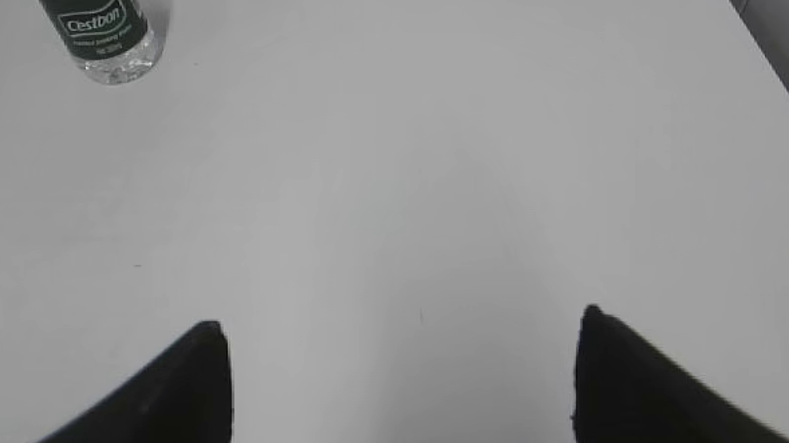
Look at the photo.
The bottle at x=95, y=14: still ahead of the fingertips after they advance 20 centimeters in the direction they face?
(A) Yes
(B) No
A
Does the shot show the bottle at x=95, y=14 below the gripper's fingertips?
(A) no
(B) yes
A
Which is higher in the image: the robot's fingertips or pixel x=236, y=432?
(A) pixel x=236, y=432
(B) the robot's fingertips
B
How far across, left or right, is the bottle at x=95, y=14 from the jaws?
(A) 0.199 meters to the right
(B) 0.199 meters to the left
B
